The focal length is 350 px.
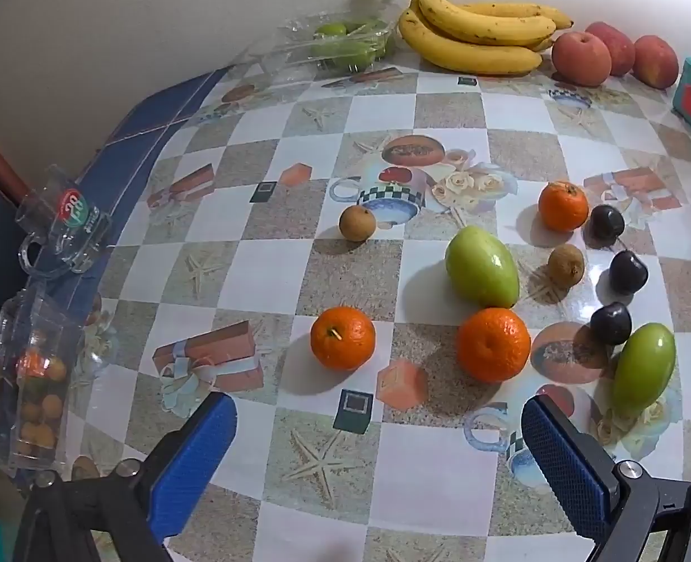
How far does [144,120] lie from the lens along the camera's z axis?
48.0 centimetres

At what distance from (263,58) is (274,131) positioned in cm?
13.4

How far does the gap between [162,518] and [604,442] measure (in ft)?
0.675

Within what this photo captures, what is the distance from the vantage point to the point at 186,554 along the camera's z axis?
159 mm

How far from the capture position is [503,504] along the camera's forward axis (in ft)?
0.454

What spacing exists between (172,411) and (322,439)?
11.6 cm

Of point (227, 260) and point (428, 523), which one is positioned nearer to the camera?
point (428, 523)

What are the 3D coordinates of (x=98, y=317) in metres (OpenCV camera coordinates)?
(-0.248, 0.034, 0.278)

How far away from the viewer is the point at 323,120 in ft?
1.044

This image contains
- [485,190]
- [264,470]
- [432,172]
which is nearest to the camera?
[264,470]

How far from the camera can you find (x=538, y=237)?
207 mm

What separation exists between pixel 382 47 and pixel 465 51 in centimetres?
9.7

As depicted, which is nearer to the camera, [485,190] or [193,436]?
[193,436]

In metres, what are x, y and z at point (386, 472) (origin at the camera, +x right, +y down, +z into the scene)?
(0.021, 0.103, 0.164)

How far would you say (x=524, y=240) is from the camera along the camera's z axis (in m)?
0.209

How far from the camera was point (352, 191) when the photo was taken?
0.264 metres

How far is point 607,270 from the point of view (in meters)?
0.183

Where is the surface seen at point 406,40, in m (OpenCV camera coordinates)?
(0.064, -0.279, 0.323)

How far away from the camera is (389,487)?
160mm

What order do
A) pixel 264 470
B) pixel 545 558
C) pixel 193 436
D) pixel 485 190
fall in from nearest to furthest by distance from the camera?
1. pixel 193 436
2. pixel 545 558
3. pixel 264 470
4. pixel 485 190

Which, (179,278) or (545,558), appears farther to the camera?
(179,278)

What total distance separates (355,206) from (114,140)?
54.9 cm

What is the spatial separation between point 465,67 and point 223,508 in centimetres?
44.8
